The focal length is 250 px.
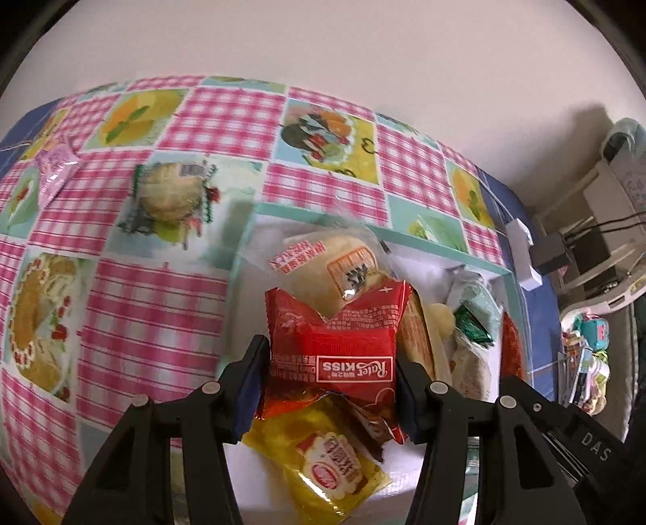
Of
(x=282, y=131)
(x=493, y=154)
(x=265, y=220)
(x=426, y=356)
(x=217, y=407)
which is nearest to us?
(x=217, y=407)

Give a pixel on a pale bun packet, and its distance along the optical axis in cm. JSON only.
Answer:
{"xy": [335, 263], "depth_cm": 14.4}

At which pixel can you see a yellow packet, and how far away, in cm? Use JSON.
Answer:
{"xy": [323, 465], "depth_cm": 9.4}

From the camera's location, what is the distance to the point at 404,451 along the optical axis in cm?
14.9

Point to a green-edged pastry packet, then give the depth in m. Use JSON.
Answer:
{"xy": [169, 198], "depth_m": 0.150}

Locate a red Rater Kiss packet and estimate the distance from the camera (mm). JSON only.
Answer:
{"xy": [335, 343], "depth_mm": 89}

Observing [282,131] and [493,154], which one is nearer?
[282,131]

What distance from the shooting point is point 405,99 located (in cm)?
28.3

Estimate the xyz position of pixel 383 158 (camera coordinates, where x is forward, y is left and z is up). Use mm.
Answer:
(270, -75, 143)

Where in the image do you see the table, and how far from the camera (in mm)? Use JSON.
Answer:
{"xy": [133, 331], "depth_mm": 128}

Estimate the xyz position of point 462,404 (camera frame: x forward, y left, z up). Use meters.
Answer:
(0.063, -0.045, -0.041)

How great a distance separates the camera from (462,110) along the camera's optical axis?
284mm

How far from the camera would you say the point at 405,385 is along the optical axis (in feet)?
0.256

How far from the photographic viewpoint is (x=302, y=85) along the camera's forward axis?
271 mm

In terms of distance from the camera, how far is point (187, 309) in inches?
5.82

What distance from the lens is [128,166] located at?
16.7 centimetres

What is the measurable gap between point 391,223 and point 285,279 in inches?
5.58

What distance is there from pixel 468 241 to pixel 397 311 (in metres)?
0.238

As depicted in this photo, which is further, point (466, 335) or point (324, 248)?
point (466, 335)

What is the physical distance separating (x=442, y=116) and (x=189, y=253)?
1.310 feet

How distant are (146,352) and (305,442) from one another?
0.114m

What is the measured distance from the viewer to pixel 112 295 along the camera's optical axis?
0.130 metres

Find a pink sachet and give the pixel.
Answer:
(54, 170)
